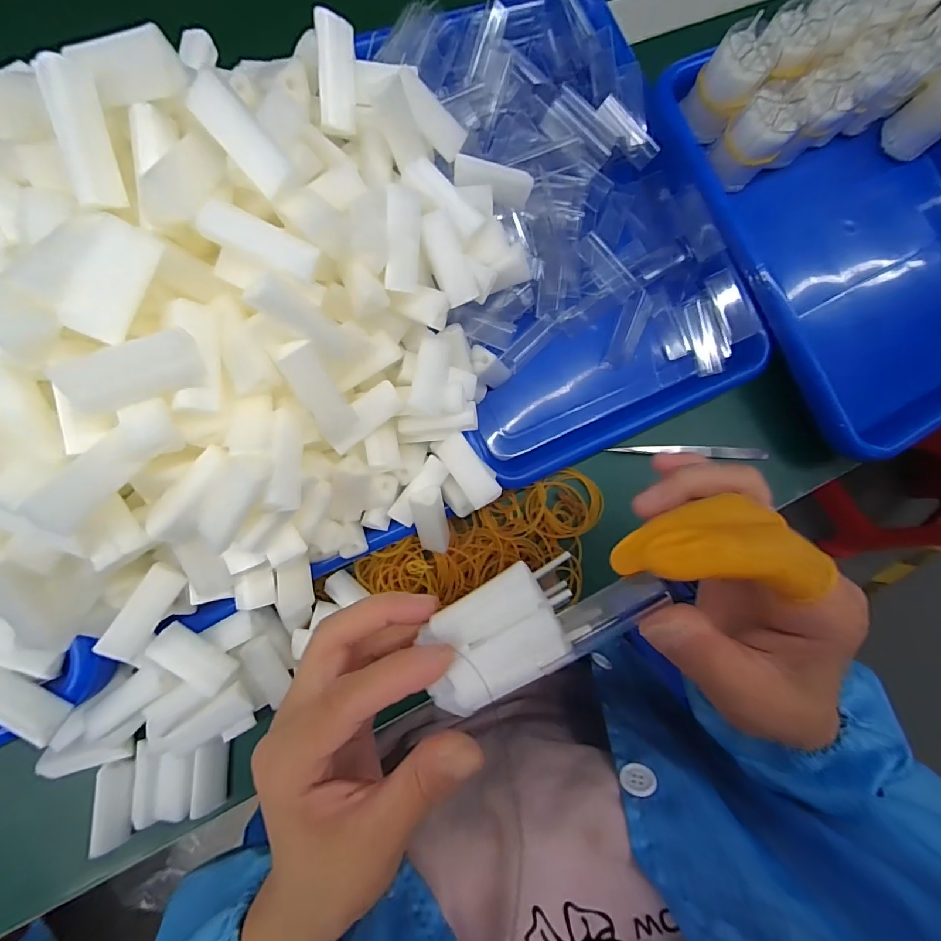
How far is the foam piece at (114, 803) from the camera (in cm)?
27.2
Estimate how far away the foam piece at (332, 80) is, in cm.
22.7
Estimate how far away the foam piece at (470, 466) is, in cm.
27.6
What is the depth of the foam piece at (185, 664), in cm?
25.5
